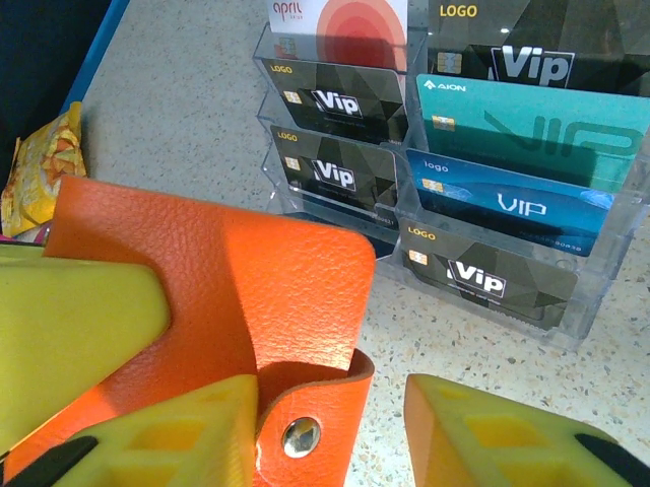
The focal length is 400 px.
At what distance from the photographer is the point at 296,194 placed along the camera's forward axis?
29.2 cm

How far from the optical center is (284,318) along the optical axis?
0.089 meters

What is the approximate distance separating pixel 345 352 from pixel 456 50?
13.9 cm

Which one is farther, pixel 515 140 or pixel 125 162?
pixel 125 162

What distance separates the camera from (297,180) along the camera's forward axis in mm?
260

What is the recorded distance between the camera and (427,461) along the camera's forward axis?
2.96 inches

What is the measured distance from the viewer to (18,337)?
0.218 ft

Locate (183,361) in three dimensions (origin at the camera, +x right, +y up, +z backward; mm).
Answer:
(-32, -25, -88)

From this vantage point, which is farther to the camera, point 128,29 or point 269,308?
point 128,29

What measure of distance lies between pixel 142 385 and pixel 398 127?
0.552 ft

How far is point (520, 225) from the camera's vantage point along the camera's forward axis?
0.623 feet

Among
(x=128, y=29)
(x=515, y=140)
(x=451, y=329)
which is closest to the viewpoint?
(x=515, y=140)

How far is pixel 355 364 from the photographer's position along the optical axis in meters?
0.096

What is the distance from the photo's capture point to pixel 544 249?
194 millimetres

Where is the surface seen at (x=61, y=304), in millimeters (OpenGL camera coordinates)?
(-48, -10, -72)

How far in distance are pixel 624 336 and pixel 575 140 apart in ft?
0.343

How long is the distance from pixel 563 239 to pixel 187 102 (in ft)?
1.191
